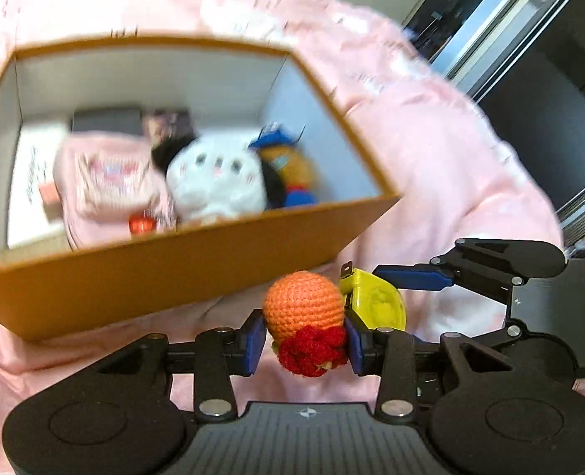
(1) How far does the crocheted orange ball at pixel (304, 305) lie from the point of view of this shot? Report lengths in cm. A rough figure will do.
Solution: 13cm, roughly.
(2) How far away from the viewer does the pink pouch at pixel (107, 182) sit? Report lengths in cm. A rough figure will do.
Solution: About 19cm from the camera.
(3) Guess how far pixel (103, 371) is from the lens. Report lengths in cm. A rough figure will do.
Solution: The camera is 7cm from pixel (103, 371).
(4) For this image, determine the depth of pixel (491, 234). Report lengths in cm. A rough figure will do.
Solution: It's roughly 27cm from the lens.
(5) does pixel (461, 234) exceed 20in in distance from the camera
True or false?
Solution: False.
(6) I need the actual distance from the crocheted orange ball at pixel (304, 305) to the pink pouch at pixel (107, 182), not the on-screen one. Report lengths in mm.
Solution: About 166mm, straight-line.
